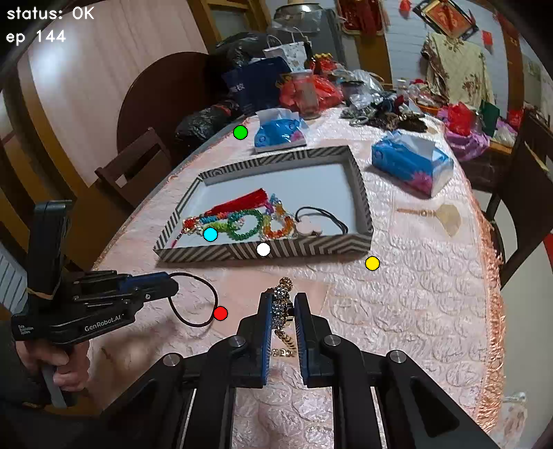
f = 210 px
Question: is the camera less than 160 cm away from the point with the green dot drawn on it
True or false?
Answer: True

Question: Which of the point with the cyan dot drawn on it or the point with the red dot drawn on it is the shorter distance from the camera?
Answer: The closer one is the point with the red dot drawn on it.

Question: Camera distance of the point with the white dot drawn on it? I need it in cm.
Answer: Approximately 26.6 cm.

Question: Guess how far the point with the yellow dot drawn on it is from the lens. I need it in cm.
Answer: Approximately 23.6 cm.

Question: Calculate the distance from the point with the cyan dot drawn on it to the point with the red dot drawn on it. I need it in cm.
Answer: It's about 15.0 cm.

